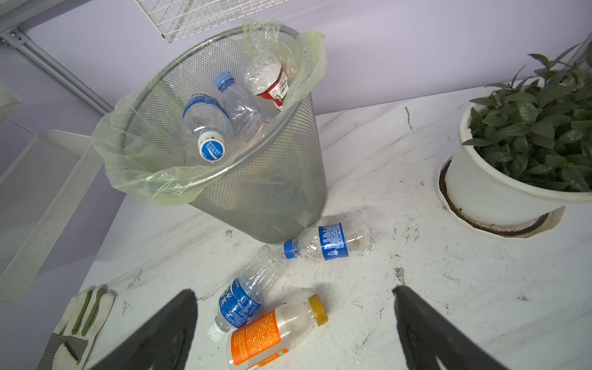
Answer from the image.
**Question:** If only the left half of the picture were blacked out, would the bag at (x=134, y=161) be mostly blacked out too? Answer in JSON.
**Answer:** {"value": "yes"}

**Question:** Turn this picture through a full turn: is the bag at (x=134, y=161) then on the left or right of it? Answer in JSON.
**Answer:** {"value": "left"}

